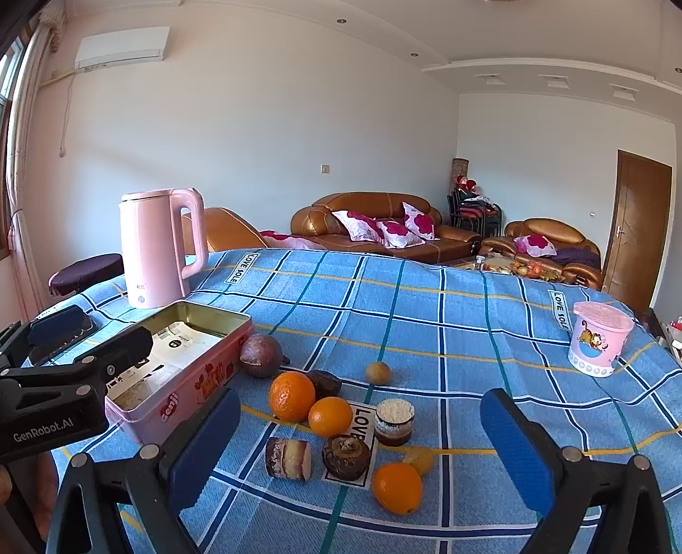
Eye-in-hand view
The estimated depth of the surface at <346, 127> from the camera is 2.9 m.
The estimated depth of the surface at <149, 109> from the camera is 1.7 m.
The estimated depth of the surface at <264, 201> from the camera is 2.6 m.
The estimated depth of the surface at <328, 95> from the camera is 2.6 m.
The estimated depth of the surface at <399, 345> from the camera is 0.4 m.
